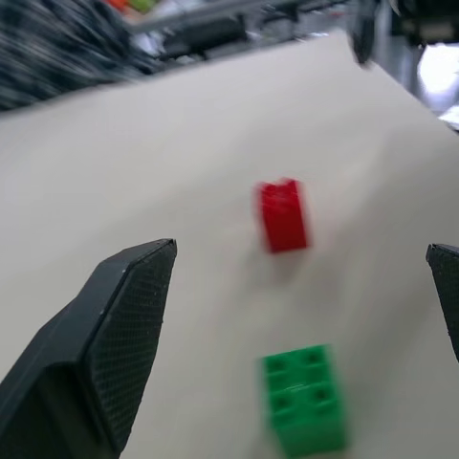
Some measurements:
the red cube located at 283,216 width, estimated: 2.9cm.
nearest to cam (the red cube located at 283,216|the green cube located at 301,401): The green cube.
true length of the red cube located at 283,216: 5.0cm.
